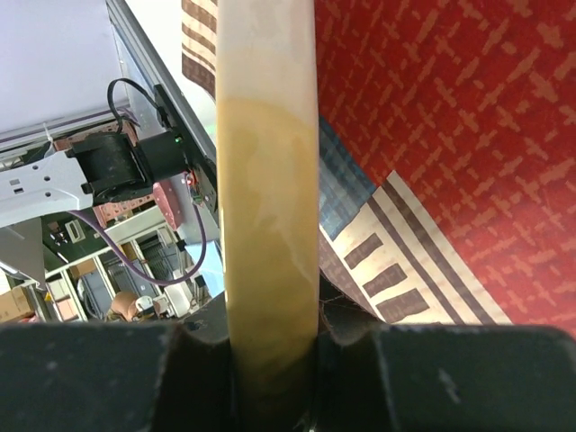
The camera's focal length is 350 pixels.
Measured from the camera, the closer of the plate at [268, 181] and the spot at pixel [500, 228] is the plate at [268, 181].
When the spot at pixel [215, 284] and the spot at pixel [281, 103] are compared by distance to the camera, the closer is the spot at pixel [281, 103].
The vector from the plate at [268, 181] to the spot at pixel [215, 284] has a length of 710 millimeters.
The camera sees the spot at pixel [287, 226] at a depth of 65 millimeters.
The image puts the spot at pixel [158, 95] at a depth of 503 millimeters.
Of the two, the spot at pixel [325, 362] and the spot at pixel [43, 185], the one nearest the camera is the spot at pixel [325, 362].
